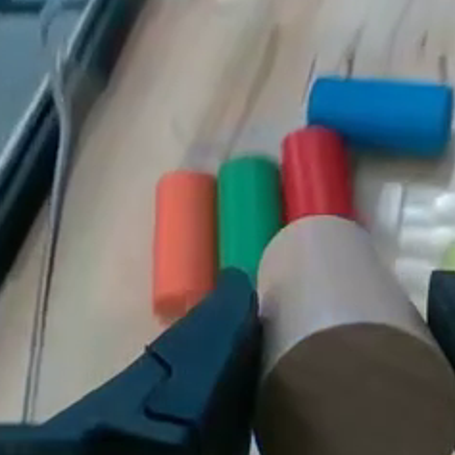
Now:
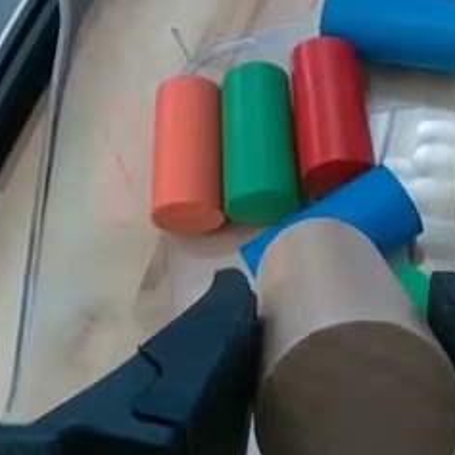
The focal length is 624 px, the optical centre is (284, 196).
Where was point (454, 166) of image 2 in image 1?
[441, 244]
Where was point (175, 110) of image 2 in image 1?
[172, 204]
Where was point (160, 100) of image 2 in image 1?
[158, 194]
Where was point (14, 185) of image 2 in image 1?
[27, 277]
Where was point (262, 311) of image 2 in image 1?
on the gripper
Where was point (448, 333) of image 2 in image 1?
on the gripper
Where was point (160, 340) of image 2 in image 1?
on the gripper
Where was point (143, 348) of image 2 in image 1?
on the gripper
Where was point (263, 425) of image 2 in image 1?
on the gripper
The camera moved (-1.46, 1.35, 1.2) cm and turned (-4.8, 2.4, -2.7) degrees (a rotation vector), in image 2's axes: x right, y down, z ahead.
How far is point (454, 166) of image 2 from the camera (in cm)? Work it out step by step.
In image 1: (441, 244)
Lens distortion: small
With the camera's turn undone = (441, 244) rotated by (4.8, -2.4, 2.7) degrees = (412, 198)
Shift in x = 412 - 454 = -42 px
Pixels from centre = 412 - 284 = 128 px
Depth = (focal length * move right - pixels from centre * move ahead) / shift = (624 * (-1.46) - 128 * 1.2) / (-42) = (-911.04 - 153.6) / (-42) = -1064.64 / (-42) = 25.3 cm
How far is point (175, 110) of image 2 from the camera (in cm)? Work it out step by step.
In image 1: (172, 204)
Lens distortion: small
With the camera's turn undone = (172, 204) rotated by (4.8, -2.4, 2.7) degrees = (145, 146)
Shift in y = 146 - 110 = 36 px
Pixels from centre = 146 - 196 = -50 px
Depth = (focal length * move down - pixels from centre * move ahead) / shift = (624 * 1.35 - (-50) * 1.2) / 36 = (842.4 - (-60)) / 36 = 902.4 / 36 = 25.1 cm
